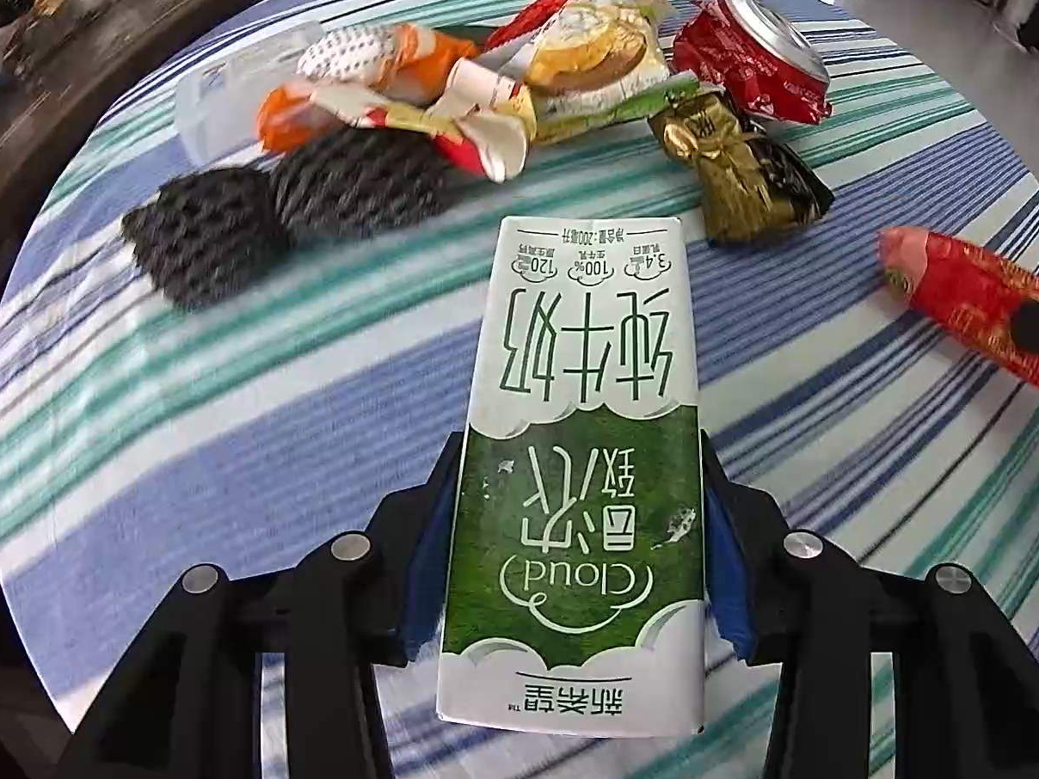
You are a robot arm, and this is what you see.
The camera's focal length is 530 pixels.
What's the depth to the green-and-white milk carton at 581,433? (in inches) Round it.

Approximately 4 in

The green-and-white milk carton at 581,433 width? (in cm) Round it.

Approximately 5 cm

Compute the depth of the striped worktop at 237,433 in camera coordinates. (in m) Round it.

Approximately 0.14 m

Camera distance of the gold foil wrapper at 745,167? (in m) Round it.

Approximately 0.19 m

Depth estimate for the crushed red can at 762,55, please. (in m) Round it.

Approximately 0.20 m

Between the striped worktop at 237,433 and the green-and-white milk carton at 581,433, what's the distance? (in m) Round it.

Approximately 0.12 m

